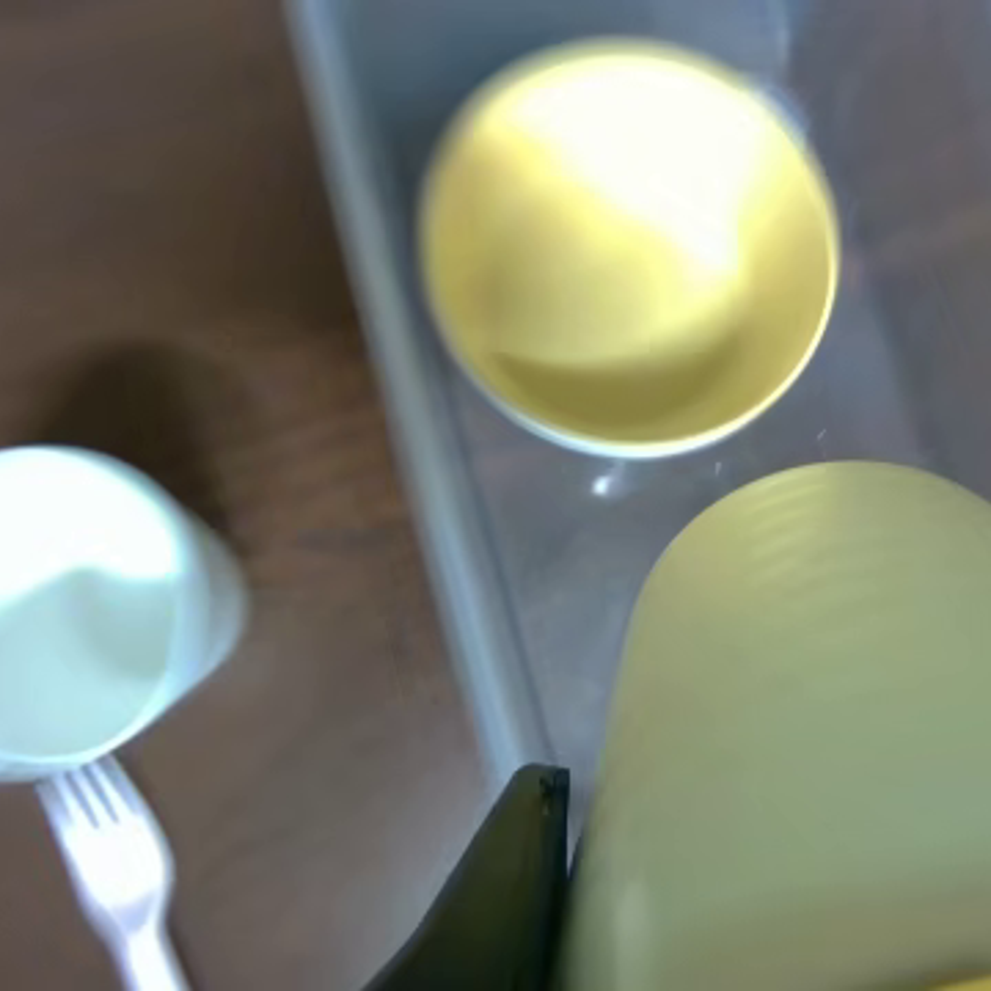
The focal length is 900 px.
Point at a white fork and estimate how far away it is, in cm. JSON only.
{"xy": [100, 816], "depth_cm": 28.0}
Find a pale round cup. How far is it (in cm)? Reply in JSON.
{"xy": [45, 593], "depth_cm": 22.7}
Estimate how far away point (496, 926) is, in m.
0.063
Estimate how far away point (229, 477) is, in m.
0.298
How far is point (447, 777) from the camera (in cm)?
29.4
